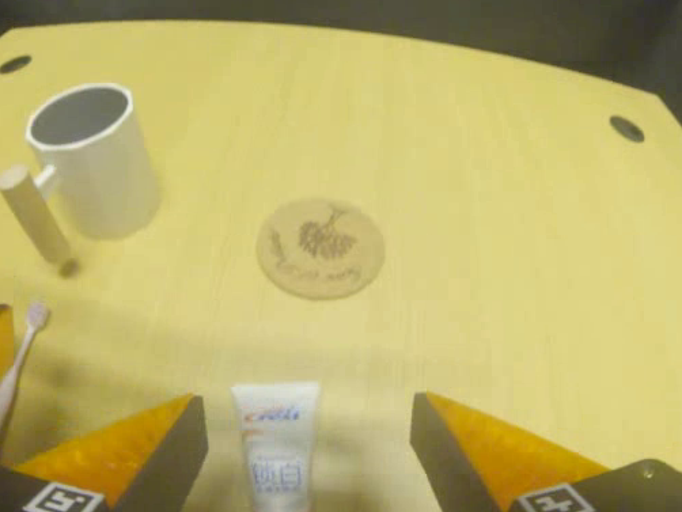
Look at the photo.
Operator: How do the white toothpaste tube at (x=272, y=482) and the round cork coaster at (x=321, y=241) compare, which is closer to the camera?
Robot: the white toothpaste tube
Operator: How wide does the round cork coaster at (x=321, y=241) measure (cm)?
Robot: roughly 9.5 centimetres
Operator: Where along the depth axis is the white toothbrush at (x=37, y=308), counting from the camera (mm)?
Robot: roughly 259 millimetres
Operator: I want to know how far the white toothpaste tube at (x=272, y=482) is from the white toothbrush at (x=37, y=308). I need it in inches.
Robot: roughly 8.2 inches
